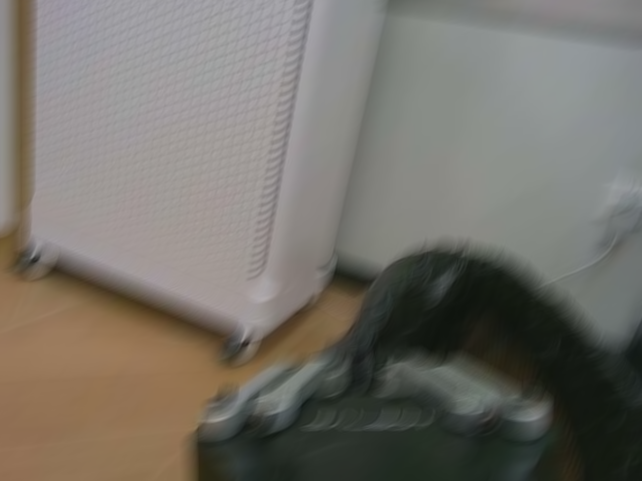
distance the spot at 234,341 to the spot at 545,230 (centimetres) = 72.8
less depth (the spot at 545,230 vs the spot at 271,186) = spot at 271,186
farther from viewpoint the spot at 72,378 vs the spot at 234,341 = spot at 234,341
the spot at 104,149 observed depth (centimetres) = 82.0
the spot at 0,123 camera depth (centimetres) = 88.8
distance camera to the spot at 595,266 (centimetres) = 99.5
